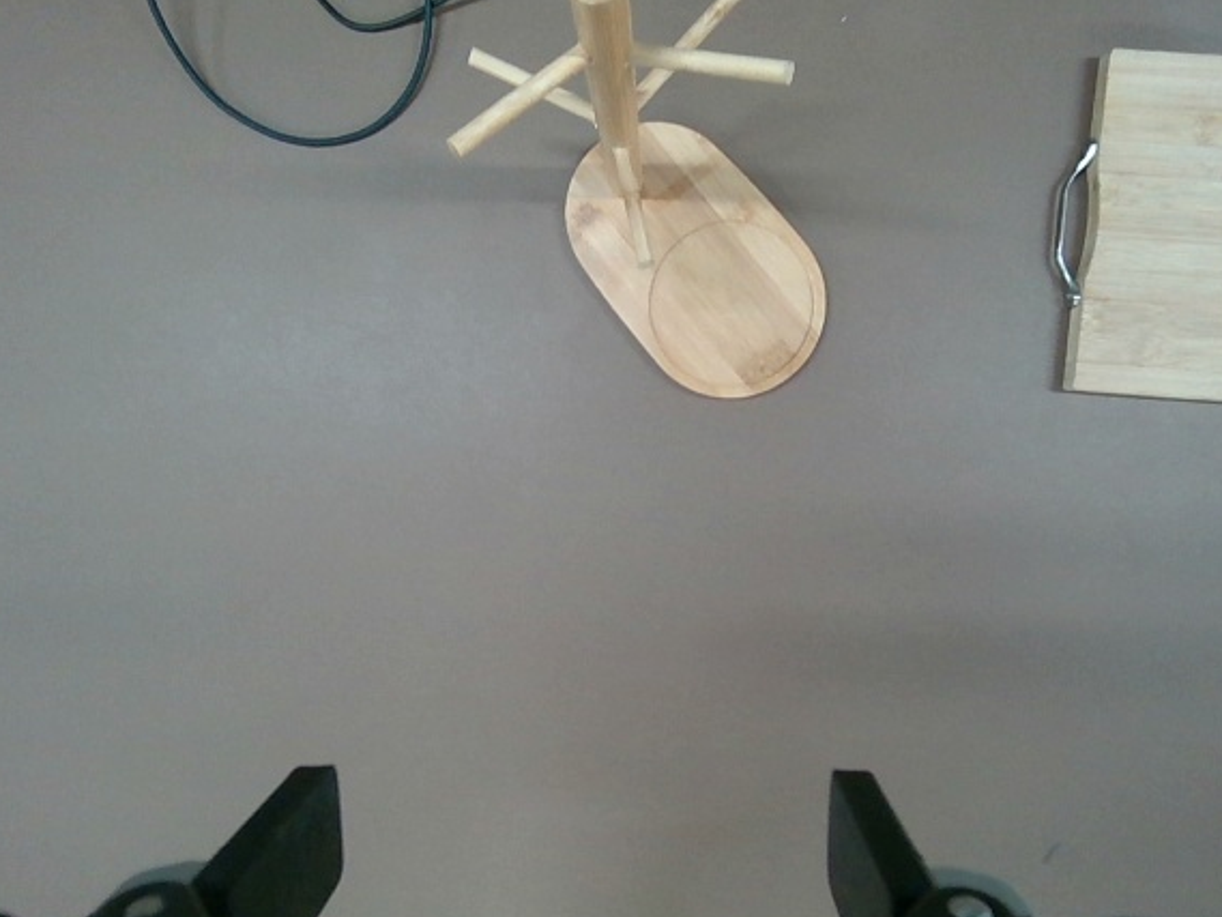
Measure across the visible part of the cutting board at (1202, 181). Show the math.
Actual span: about 23.8 cm
Opposite edges: (1190, 398), (1209, 57)
Span in pixels = sqrt((1209 - 1190)^2 + (398 - 57)^2) = 342 px
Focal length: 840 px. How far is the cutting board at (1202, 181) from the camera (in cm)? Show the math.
Distance = focal length * actual span / span in pixels = 840 * 23.8 / 342 = 58.5 cm
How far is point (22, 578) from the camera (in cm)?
64.8
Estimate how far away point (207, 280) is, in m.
0.625
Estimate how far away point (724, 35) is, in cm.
60.2
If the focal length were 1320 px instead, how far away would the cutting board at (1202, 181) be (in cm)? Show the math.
Distance = focal length * actual span / span in pixels = 1320 * 23.8 / 342 = 91.9 cm
